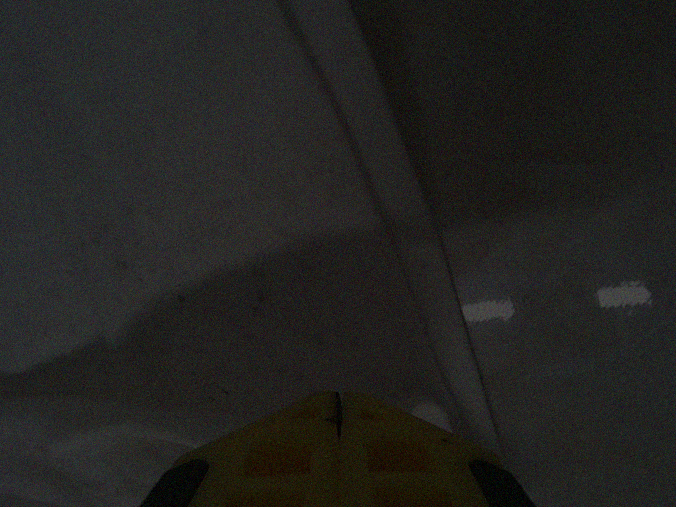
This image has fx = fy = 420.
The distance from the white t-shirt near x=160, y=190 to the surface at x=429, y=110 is 9.0 centimetres.
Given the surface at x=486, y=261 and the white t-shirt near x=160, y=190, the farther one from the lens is the white t-shirt near x=160, y=190.
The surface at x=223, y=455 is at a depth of 6.5 centimetres.
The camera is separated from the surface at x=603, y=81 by 8.4 centimetres.
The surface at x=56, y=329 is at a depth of 19.8 centimetres.
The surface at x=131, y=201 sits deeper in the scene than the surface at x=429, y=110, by 4.5 centimetres.
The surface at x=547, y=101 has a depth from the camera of 8.9 centimetres.
